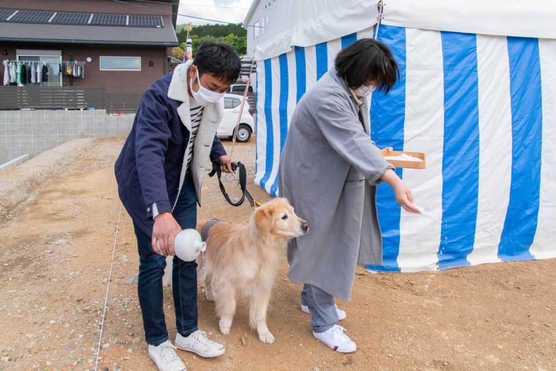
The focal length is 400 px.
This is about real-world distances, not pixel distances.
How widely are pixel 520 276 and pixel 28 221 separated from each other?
5.89m

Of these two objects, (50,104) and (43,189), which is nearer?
(43,189)

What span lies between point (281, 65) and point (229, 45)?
3867mm

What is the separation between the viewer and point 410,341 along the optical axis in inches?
114

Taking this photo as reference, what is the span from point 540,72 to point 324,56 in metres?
2.19

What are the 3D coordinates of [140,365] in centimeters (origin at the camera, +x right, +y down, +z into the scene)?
(-84, 109, 246)

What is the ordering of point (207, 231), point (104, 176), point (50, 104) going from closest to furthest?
point (207, 231) → point (104, 176) → point (50, 104)

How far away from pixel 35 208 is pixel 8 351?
3991 millimetres

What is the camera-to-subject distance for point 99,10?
20.5m

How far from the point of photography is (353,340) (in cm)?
288

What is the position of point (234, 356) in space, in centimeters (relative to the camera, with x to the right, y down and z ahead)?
(-28, 112, 263)

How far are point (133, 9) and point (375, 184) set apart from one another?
2206 centimetres

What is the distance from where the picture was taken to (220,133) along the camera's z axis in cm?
1339

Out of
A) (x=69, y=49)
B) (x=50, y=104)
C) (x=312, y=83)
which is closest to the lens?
(x=312, y=83)

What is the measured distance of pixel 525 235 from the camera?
4316 millimetres

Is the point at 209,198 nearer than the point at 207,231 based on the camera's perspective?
No

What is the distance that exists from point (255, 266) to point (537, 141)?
3298 mm

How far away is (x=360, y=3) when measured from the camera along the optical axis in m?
3.72

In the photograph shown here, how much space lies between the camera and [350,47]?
2.37 m

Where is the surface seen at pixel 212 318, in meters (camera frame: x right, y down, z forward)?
(-0.50, 1.01, 3.07)

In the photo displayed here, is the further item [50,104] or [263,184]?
[50,104]

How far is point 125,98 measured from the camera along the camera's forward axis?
14742 millimetres

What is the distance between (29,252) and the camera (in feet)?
14.0
